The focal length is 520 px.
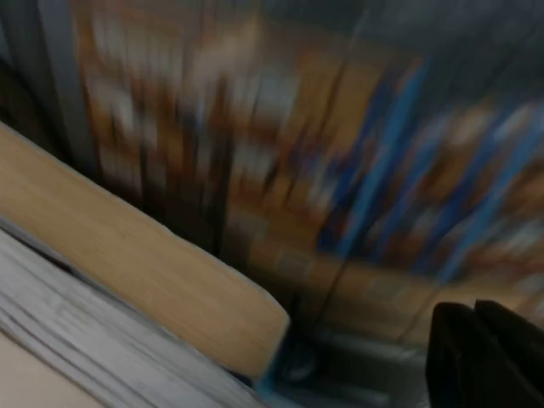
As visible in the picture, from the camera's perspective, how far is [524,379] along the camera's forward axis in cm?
8.3

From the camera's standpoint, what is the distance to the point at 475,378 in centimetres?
8.3

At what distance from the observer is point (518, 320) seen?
103mm
